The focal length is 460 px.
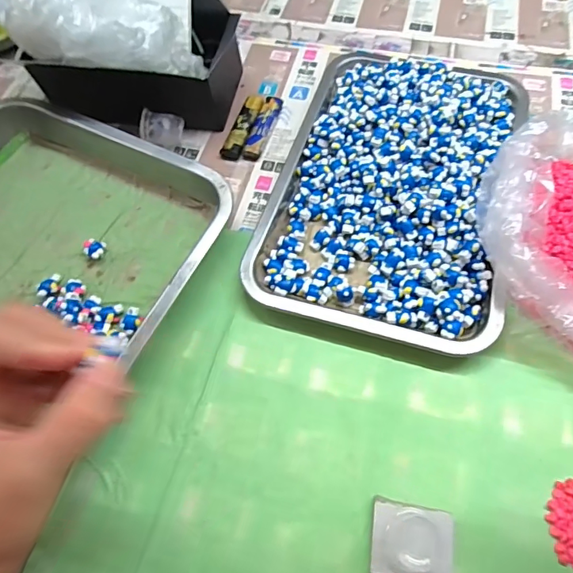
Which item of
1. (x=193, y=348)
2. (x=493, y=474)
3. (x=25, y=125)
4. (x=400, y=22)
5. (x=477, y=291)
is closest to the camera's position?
(x=493, y=474)

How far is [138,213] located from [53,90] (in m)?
0.169

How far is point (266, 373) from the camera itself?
1.188 feet

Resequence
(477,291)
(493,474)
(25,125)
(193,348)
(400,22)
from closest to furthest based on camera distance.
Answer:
1. (493,474)
2. (477,291)
3. (193,348)
4. (25,125)
5. (400,22)

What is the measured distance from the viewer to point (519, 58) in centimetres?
47.2

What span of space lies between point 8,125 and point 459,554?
524mm

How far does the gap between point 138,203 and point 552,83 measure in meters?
0.450

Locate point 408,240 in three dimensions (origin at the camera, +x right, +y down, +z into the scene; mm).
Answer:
(103, -39, 375)

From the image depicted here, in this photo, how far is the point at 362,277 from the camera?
0.384 m

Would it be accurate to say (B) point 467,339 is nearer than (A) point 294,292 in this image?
Yes

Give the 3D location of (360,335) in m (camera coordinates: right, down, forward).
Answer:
(0.059, 0.038, 0.359)

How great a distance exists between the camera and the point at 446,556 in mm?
286

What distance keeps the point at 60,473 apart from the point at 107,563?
0.523 ft

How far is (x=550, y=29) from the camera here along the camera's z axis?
48.6 centimetres

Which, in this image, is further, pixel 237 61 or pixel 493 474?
pixel 237 61

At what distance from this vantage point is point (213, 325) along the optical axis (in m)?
0.385

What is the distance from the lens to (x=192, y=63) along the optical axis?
40.4cm

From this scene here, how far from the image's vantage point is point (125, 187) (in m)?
0.454

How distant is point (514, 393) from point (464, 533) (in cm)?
9.8

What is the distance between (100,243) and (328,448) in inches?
10.31

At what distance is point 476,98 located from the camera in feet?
1.368

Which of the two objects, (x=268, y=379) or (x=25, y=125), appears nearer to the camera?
(x=268, y=379)

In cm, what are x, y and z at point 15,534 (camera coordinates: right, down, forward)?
(-10.5, 9.6, 20.0)
